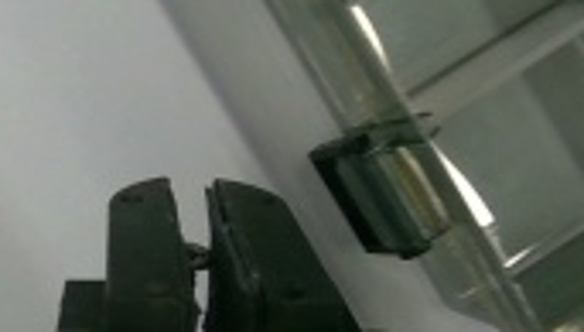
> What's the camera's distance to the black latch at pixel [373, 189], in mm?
Roughly 151 mm from the viewpoint.
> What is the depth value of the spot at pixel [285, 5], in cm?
The camera is 16.2 cm from the spot at pixel [285, 5].
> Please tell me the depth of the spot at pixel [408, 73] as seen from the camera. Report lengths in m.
Its depth is about 0.182 m.
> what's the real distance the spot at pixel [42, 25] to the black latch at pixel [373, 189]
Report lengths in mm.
They're about 80 mm apart.
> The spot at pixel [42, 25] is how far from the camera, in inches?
That's 6.3 in.
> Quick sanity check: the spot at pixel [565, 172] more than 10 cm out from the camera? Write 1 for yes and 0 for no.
1
